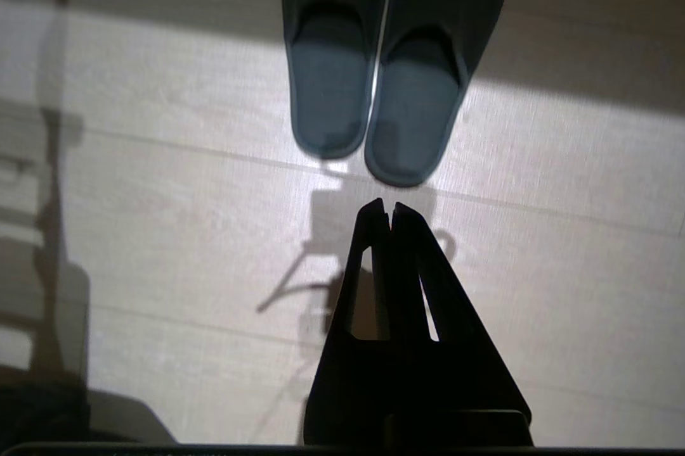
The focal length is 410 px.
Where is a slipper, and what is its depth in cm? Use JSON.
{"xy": [332, 26], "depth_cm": 40.6}
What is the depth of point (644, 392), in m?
0.468
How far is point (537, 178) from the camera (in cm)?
44.0
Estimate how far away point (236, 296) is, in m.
0.464
